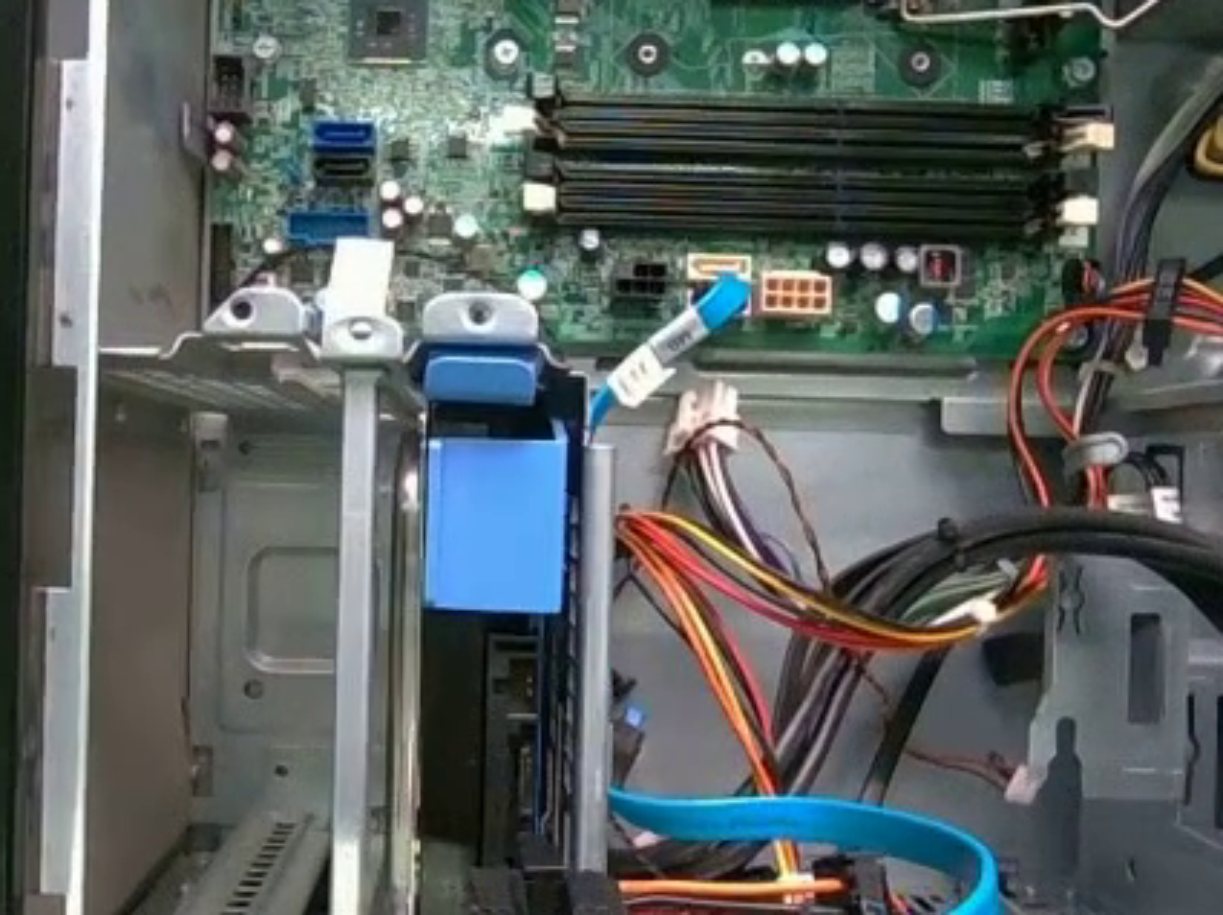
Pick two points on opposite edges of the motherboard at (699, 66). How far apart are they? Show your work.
True size ≈ 24.3 cm
Edge pixels: (214, 66), (1097, 66)
Size in the image = 1097 - 214 = 883 px
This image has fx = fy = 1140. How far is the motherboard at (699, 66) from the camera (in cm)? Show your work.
Depth = focal length × true size / size in the image = 1140 × 24.3 / 883 = 31.4 cm
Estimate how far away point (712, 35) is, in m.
0.314
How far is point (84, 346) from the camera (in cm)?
16.5
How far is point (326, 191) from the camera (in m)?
0.315
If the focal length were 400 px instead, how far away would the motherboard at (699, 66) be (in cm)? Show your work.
Depth = focal length × true size / size in the image = 400 × 24.3 / 883 = 11.0 cm
